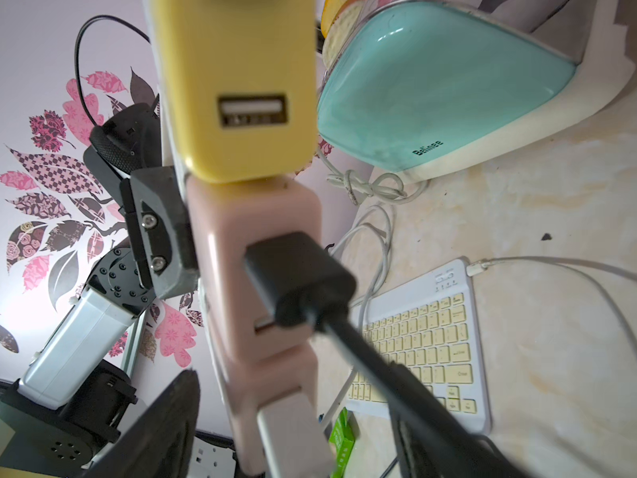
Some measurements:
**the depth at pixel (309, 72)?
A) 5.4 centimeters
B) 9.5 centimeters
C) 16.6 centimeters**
A

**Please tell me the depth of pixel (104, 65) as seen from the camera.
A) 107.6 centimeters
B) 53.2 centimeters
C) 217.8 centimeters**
B

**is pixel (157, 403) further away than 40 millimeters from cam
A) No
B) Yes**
B

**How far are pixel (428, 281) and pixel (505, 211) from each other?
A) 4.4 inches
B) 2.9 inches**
A

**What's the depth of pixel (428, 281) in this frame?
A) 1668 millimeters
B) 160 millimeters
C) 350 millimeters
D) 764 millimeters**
C

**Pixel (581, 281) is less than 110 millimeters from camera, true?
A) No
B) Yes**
A

